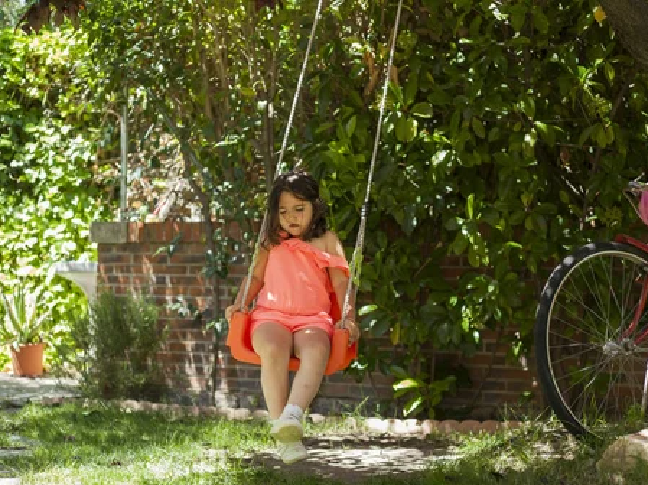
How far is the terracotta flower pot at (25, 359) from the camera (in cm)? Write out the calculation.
Edge pixels: (30, 342), (30, 377)
Real size ≈ 23.2 cm
Size in the image = 377 - 342 = 35 px
Focal length ≈ 1190 px
Depth = focal length · real size / size in the image = 1190 · 23.2 / 35 = 788.8 cm
